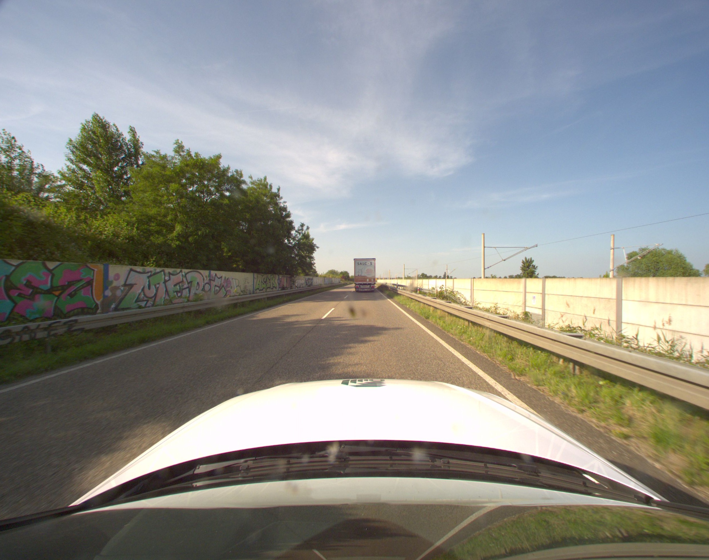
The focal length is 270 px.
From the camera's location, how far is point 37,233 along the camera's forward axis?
9.00 metres

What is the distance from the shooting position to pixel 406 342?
6386 millimetres

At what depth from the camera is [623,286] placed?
1190 centimetres

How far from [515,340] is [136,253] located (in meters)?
17.6

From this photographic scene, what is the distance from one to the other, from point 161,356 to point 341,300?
49.0 feet

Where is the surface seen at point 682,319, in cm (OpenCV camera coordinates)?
(1182, 147, 971)

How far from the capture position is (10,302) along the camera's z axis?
6618 mm

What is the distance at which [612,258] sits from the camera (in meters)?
26.1

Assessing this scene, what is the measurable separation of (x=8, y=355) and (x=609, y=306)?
20004 mm

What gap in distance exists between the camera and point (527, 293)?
18912 millimetres

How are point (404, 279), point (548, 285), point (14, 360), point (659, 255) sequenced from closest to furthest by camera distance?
1. point (14, 360)
2. point (548, 285)
3. point (659, 255)
4. point (404, 279)

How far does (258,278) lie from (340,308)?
1087cm

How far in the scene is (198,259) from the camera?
17.0 metres

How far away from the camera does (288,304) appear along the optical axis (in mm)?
16723

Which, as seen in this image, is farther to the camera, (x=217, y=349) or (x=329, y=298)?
(x=329, y=298)

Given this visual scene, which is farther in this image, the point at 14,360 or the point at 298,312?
the point at 298,312

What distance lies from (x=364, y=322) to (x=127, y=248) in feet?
44.3

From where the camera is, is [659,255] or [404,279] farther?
[404,279]

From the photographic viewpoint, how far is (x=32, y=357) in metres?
4.71

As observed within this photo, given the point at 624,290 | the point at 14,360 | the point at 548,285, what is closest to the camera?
the point at 14,360

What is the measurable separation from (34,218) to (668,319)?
21.3m

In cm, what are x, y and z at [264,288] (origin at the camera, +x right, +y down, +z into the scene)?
(-836, 83, 2348)

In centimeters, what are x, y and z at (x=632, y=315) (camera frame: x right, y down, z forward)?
(1185, 159, 1152)
